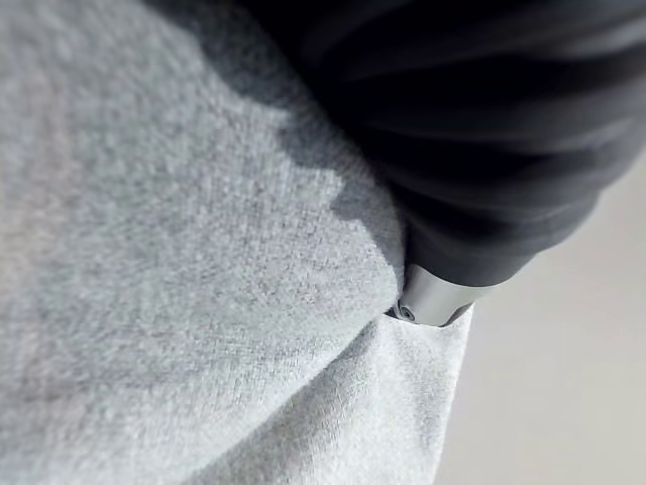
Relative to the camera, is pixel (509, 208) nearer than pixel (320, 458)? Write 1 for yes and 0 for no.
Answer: 1
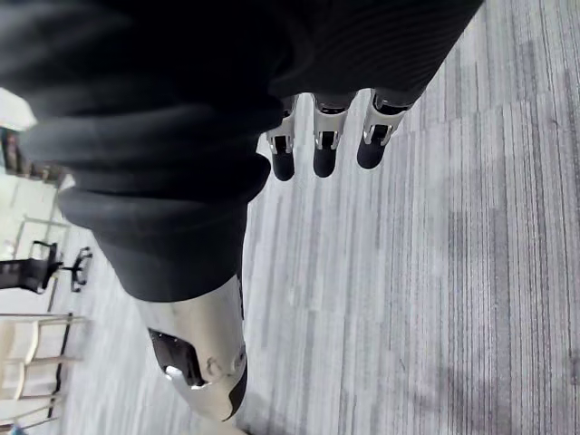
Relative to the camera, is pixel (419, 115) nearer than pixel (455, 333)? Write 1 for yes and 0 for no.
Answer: 0
